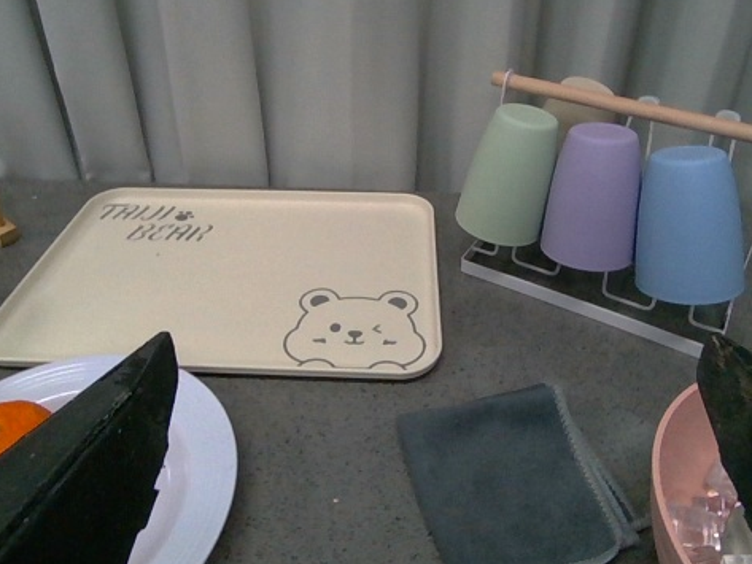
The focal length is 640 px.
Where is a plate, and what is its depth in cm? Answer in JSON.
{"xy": [197, 477], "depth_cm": 38.2}
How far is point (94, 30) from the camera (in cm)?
65.0
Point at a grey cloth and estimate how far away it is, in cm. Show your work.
Position in the image: (519, 501)
Edges: (421, 509), (604, 469)
Size in pixels = √((604 − 421)² + (509 − 469)²) = 187 px
Actual size ≈ 11.6 cm
Distance from the camera = focal length × actual size / size in pixels = 640 × 11.6 / 187 = 39.7 cm
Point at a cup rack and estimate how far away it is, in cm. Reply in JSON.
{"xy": [606, 297], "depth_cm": 55.0}
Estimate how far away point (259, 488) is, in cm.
40.2
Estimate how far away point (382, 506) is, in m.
0.390
